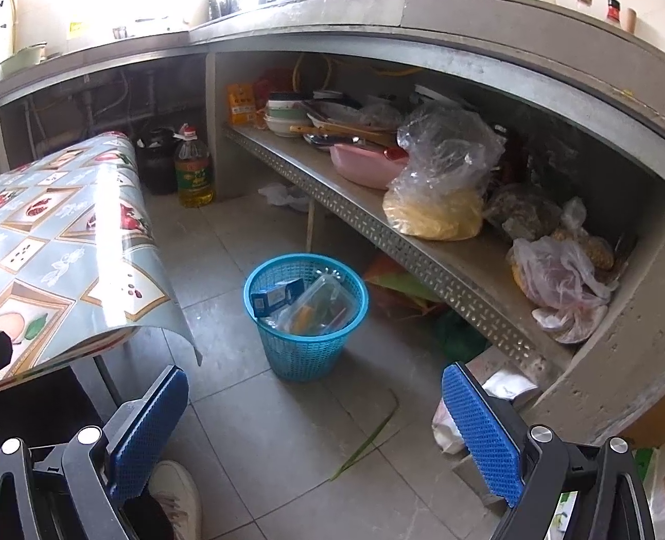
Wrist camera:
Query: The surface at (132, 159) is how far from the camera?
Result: The distance from the camera to the surface at (132, 159) is 57.2 cm.
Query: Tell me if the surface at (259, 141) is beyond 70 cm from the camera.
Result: Yes.
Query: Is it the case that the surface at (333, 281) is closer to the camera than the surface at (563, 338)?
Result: No.
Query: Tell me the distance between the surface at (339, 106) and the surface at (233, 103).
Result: The surface at (339, 106) and the surface at (233, 103) are 44.2 cm apart.
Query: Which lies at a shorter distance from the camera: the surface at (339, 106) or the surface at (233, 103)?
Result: Weighing the surface at (339, 106) against the surface at (233, 103) for camera distance, the nearer is the surface at (339, 106).
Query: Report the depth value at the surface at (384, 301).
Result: Seen from the camera, the surface at (384, 301) lies at a depth of 85.9 cm.
